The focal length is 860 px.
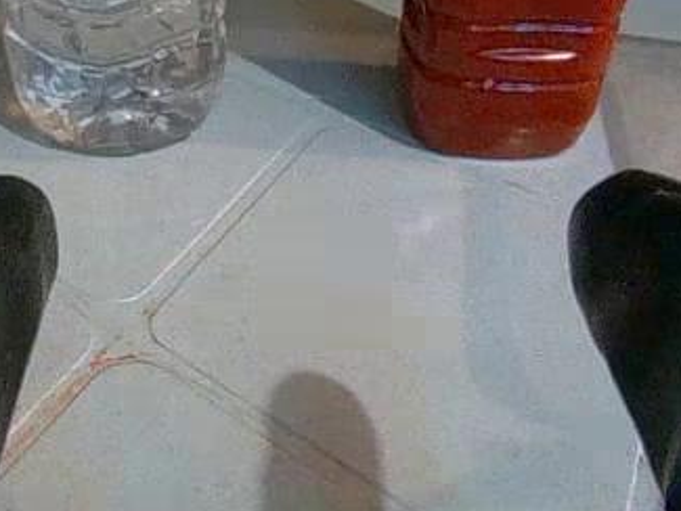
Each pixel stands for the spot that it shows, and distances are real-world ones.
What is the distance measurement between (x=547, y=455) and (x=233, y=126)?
13.2 centimetres

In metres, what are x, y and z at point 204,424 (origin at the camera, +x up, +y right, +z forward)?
(-0.032, -0.026, 0.163)

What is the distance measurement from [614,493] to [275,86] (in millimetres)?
160

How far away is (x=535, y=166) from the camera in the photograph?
0.243 metres

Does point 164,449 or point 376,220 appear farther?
point 376,220

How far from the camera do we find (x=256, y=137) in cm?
24.5

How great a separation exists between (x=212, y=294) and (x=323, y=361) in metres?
0.031

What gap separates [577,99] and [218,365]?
125 millimetres

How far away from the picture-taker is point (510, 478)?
159 millimetres

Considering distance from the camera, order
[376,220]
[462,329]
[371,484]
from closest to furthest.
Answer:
[371,484] < [462,329] < [376,220]

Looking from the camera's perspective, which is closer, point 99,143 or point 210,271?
point 210,271

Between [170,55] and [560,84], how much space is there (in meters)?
0.104

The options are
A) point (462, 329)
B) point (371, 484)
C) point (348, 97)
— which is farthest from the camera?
point (348, 97)

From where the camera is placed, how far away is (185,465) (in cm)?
15.5

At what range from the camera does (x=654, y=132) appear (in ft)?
0.847

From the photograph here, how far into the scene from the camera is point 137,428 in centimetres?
16.1

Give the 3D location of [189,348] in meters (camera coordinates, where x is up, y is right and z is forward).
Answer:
(-0.019, -0.032, 0.178)

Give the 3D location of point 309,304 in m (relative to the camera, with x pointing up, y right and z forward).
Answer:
(-0.011, -0.007, 0.191)

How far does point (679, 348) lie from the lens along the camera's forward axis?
8.3cm

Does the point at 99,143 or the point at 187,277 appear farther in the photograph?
the point at 99,143

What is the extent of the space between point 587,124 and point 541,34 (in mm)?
37

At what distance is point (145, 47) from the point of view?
0.214m

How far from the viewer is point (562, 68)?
0.227 metres
